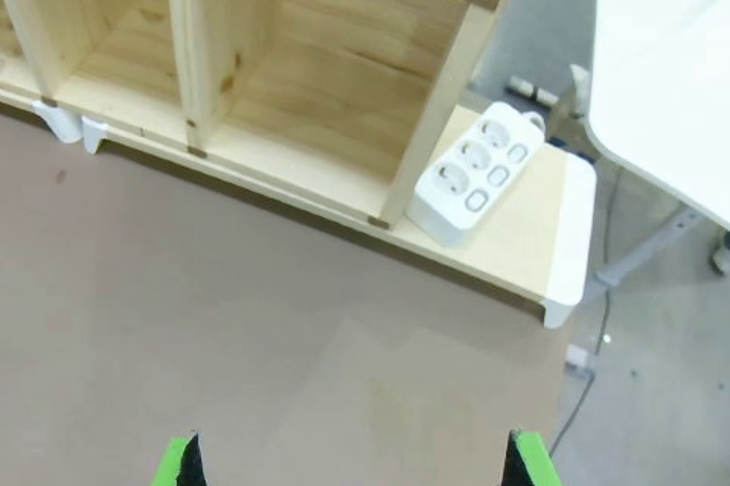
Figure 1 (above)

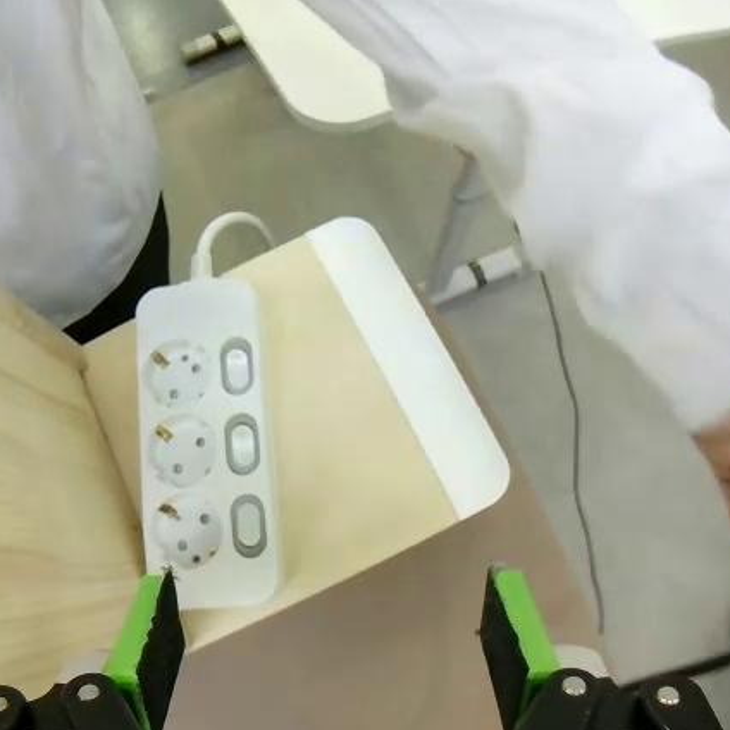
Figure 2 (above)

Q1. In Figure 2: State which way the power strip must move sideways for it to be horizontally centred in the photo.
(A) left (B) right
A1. (B)

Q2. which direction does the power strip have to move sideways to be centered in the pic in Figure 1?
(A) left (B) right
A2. (A)

